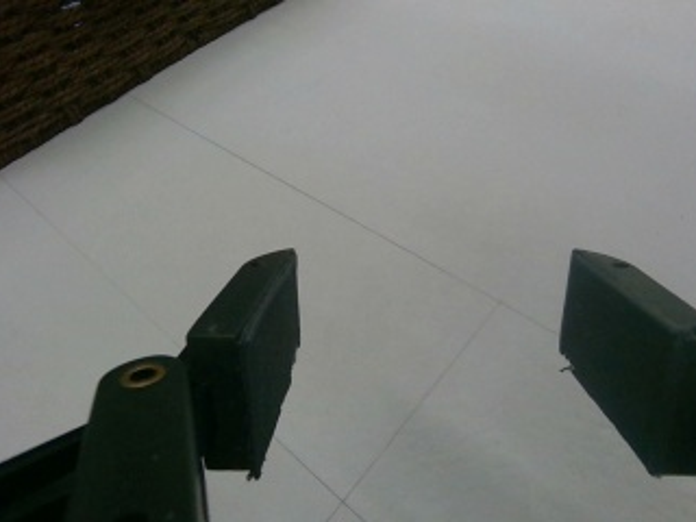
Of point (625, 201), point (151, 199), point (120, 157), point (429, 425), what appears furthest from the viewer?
point (120, 157)

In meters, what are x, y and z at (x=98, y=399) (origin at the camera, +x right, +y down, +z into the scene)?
(-0.033, 0.018, 0.065)

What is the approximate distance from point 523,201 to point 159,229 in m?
0.176

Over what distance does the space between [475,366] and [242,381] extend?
0.115m

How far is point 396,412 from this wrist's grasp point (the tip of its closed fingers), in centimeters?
6.8

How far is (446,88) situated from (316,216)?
11.7 cm

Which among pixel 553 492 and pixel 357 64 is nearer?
pixel 553 492

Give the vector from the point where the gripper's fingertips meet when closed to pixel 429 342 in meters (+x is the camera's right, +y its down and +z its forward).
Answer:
(0.013, 0.022, 0.066)

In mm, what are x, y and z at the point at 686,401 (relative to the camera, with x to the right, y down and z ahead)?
(50, 21, 66)

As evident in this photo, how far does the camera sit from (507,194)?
215mm

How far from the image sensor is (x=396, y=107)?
270mm

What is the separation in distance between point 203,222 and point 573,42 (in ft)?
0.800

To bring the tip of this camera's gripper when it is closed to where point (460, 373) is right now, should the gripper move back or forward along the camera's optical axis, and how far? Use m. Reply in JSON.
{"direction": "forward", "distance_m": 0.056}

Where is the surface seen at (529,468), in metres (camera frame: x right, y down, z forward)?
(0.057, 0.065, 0.143)

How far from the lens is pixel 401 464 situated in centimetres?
15.2

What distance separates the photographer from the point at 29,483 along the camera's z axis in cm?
6.5

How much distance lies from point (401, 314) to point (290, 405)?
0.178 feet

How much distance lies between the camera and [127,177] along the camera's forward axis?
0.898ft

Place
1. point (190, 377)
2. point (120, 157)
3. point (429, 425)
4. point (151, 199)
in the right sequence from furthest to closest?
1. point (120, 157)
2. point (151, 199)
3. point (429, 425)
4. point (190, 377)

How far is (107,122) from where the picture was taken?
12.28 inches

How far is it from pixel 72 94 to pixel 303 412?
26.0 centimetres

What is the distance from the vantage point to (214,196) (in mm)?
251

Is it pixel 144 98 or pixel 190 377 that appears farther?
pixel 144 98

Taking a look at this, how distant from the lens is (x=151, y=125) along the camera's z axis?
302 mm

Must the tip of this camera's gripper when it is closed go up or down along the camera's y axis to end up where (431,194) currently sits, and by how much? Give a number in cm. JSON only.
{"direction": "up", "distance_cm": 4.0}

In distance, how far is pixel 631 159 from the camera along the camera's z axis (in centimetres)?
21.3

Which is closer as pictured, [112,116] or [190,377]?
[190,377]
